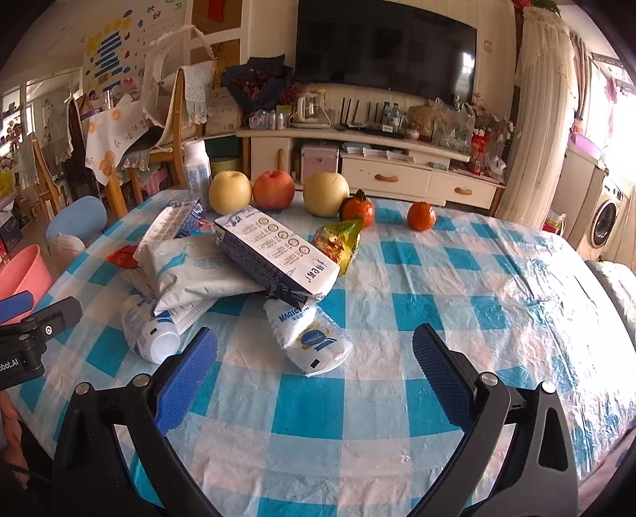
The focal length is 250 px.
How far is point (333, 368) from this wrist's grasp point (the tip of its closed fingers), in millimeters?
96

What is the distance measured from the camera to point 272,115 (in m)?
1.207

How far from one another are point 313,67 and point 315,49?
131 millimetres

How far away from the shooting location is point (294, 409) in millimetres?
171

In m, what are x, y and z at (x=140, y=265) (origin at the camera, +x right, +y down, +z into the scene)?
(-0.214, 0.008, 0.246)

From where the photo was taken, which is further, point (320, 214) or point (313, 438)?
point (320, 214)

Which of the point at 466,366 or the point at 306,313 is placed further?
the point at 306,313

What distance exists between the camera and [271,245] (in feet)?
0.786

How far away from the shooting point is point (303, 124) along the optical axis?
50.13 inches

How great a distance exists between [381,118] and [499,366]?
1.615 meters

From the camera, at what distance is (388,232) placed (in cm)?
39.2

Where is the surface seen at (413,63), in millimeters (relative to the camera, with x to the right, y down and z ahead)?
(643, -1269, 1091)

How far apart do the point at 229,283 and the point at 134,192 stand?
63.21 inches

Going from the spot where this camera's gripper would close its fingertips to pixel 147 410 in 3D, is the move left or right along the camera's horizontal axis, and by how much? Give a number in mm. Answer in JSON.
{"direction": "left", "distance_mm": 51}

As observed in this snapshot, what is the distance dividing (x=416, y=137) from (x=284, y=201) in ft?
4.287

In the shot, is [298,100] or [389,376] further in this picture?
[298,100]

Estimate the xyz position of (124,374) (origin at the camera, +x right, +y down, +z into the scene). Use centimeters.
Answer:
(-19.0, 11.4, 16.8)

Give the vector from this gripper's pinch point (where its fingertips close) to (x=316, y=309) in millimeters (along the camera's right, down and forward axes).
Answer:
(1, 13, 110)

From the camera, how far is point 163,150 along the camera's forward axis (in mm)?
1128

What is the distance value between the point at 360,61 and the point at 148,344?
5.596ft

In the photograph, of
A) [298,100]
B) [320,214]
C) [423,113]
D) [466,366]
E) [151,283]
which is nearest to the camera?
[466,366]

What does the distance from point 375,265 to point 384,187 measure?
120.6 cm

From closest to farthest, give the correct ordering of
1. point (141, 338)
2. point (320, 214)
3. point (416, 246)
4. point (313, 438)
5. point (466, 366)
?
point (466, 366) < point (313, 438) < point (141, 338) < point (416, 246) < point (320, 214)

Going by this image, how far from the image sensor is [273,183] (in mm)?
400

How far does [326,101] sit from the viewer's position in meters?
1.368

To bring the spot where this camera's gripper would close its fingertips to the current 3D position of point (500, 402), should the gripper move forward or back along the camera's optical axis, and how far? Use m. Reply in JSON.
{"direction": "back", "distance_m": 0.080}

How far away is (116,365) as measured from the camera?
6.78 inches
